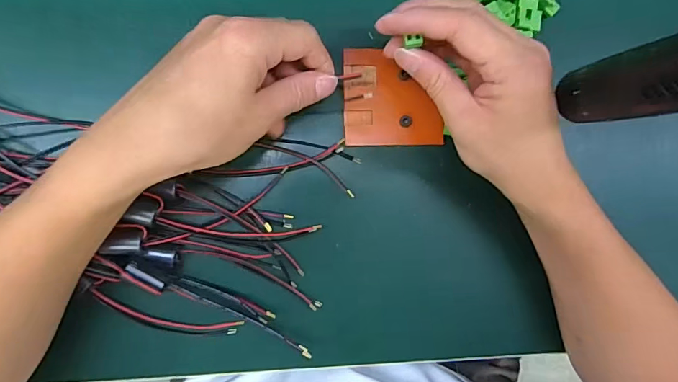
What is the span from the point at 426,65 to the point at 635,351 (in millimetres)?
244

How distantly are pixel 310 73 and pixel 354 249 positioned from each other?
137 millimetres

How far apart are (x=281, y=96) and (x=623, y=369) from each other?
0.990ft

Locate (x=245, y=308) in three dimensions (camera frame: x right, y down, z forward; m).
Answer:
(-0.066, 0.083, 0.311)

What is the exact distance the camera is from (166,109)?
8.73 inches

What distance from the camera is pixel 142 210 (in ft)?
0.946

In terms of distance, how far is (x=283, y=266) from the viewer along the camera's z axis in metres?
0.327

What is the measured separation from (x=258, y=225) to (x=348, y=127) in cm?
9.9

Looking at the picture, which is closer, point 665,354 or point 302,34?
point 302,34

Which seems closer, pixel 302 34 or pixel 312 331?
pixel 302 34

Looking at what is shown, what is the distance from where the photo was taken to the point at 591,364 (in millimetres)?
322

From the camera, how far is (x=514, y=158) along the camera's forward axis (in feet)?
0.858

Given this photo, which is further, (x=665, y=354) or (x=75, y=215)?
(x=665, y=354)

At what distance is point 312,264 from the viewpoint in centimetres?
33.4

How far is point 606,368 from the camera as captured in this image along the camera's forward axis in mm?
315

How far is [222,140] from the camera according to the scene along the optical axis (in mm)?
239

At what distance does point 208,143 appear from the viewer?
0.234 m

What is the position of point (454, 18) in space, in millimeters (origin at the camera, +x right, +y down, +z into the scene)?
(64, -96, 243)

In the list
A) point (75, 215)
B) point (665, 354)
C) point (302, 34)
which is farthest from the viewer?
point (665, 354)

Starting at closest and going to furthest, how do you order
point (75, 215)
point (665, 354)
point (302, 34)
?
point (75, 215), point (302, 34), point (665, 354)

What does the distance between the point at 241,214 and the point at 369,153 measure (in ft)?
0.348

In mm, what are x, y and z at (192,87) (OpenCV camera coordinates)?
(-76, -53, 226)

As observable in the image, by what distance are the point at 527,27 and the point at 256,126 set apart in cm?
22.7
